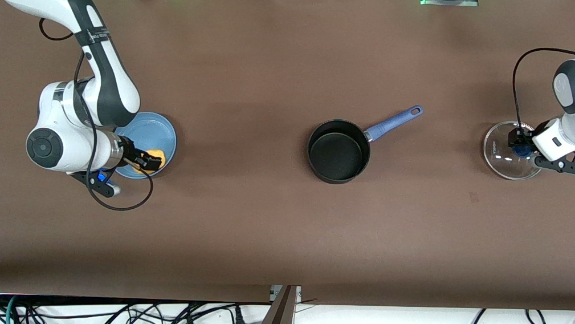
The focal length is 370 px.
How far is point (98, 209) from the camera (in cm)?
103.0
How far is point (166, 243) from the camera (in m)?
1.000
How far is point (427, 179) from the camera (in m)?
1.055
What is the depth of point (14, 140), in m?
1.099
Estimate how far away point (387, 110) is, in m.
1.123
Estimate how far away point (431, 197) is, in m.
1.039
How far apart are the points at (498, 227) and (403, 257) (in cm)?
27.7
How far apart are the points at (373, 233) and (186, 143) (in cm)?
59.0
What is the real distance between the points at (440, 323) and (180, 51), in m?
1.070
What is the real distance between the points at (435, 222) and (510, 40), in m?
0.651
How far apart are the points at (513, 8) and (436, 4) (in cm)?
25.8
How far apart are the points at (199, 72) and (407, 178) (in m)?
0.703
